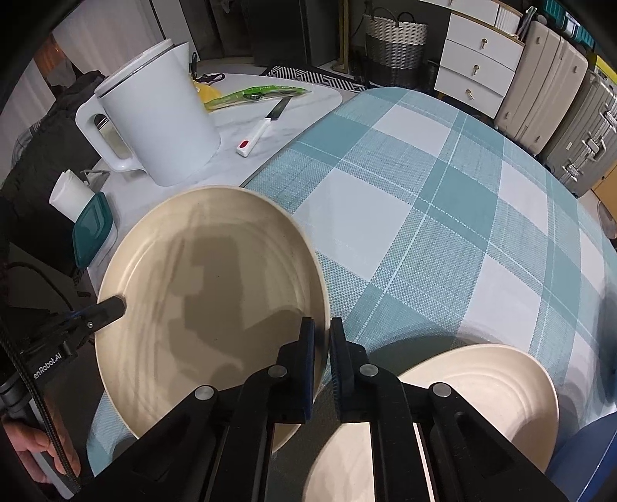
Prompt: which is nearer, the spot at pixel (491, 389) or the spot at pixel (309, 178)
Response: The spot at pixel (491, 389).

Prompt: depth of the spot at pixel (273, 346)
No need to be exact.
Response: Approx. 139 millimetres.

Prompt: Is the spot at pixel (434, 159) out past 100 millimetres from the camera? Yes or no?
Response: Yes.

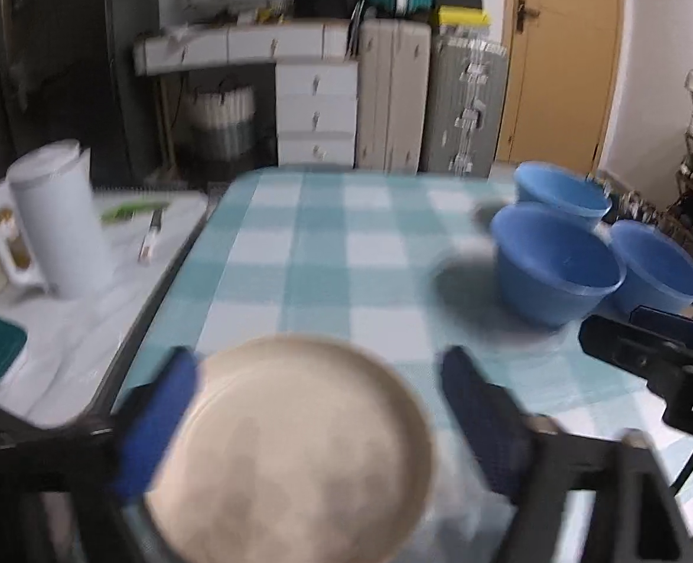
Prompt: which is nearer, the spot at pixel (295, 89) or the spot at pixel (189, 260)
Response: The spot at pixel (189, 260).

Prompt: depth of the spot at pixel (572, 45)
No need to be exact.
Response: Approx. 1560 millimetres.

Prompt: Is the spot at pixel (385, 277) out past 200 millimetres from the camera? Yes or no?
Response: Yes.

